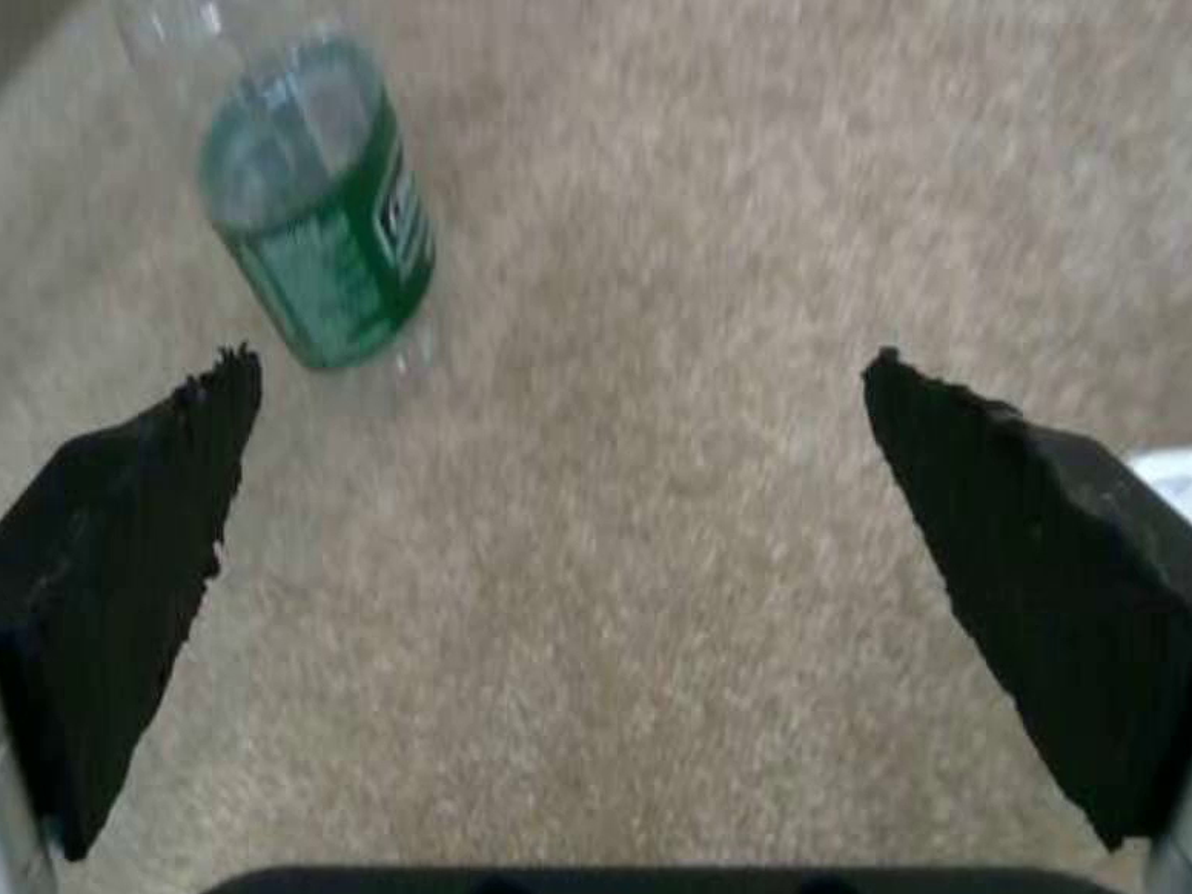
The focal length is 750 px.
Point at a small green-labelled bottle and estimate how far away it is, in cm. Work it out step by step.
Pixel: (232, 20)
Endpoints: (166, 117), (353, 29)
Apparent span = sqrt((353 - 166)^2 + (117 - 29)^2) = 207 px
Actual span: about 5.5 cm
Distance from the camera = focal length * actual span / apparent span = 750 * 5.5 / 207 = 19.9 cm
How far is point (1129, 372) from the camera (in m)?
0.220
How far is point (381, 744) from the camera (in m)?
0.233
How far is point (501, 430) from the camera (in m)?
0.264
